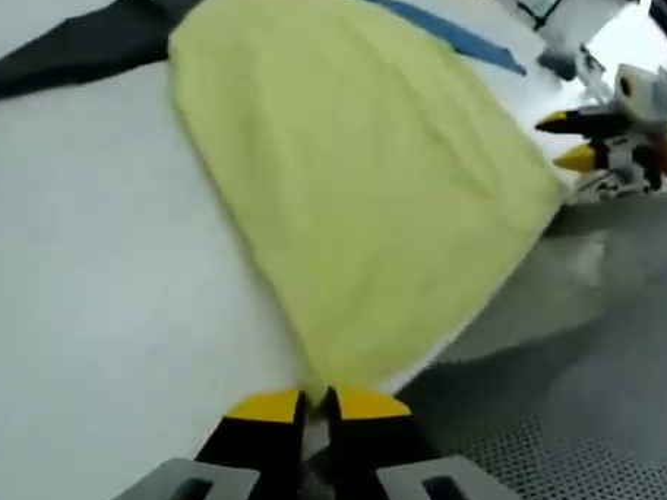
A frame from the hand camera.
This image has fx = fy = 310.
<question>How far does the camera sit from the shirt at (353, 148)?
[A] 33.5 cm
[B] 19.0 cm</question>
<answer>B</answer>
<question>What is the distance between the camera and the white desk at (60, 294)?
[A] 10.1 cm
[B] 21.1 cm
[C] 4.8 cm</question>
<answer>A</answer>
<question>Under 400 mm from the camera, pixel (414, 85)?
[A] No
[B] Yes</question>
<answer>B</answer>
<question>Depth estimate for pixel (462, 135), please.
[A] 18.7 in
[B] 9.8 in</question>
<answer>B</answer>
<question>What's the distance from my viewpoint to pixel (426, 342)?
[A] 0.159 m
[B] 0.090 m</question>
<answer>A</answer>
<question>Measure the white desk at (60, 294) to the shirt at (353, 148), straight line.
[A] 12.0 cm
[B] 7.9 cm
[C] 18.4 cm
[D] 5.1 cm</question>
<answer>C</answer>
